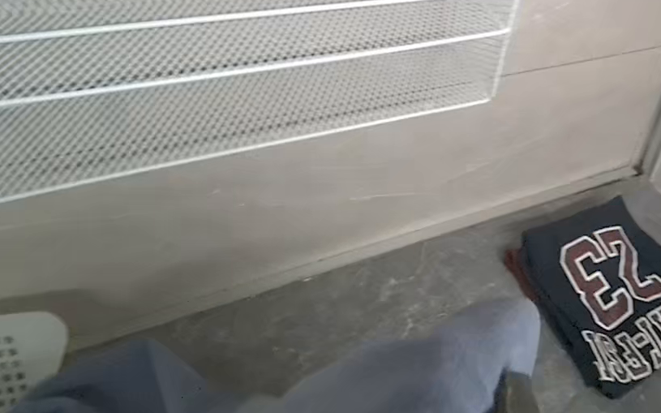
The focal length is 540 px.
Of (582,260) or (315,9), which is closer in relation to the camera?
(315,9)

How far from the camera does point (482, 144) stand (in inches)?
29.99

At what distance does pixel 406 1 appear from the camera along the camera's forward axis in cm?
47.6

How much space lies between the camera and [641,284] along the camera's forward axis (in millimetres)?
676

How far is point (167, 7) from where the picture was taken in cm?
50.1

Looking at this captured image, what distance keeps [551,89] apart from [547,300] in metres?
0.28

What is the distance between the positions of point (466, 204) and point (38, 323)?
51.6 centimetres

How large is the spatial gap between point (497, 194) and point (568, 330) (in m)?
0.25

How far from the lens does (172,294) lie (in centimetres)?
77.8

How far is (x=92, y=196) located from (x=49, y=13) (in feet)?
0.72

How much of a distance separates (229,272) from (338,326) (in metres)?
0.16

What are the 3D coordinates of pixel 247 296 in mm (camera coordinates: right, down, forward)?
(-92, 101, 779)

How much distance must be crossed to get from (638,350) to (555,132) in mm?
316

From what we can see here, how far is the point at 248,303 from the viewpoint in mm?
771

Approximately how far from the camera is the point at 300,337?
73.2cm

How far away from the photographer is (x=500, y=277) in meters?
0.77

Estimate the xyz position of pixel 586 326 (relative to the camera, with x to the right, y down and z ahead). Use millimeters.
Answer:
(318, 144, 652)

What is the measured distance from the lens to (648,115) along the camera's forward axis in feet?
2.68

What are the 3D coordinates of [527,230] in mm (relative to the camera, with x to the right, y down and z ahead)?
(305, 39, 819)
